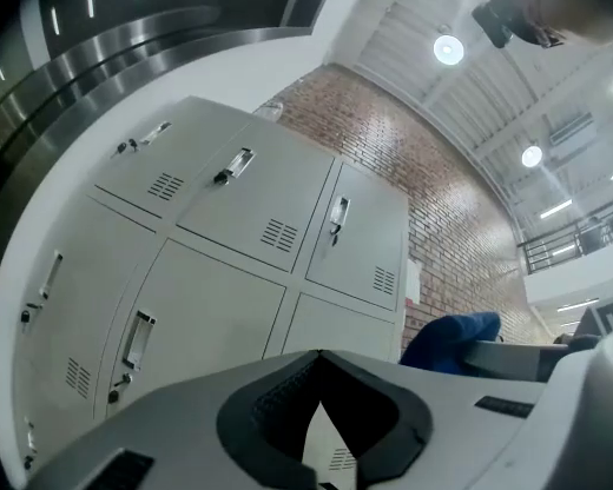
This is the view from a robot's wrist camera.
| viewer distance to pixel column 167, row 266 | 28.7cm |
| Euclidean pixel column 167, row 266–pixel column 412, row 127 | 313.7cm |
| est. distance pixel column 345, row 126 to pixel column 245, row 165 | 143.4cm |
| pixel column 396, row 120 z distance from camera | 200.9cm |
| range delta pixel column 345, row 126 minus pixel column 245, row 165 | 101.7cm |
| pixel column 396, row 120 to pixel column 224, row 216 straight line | 272.2cm |
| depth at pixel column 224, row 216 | 36.0cm |
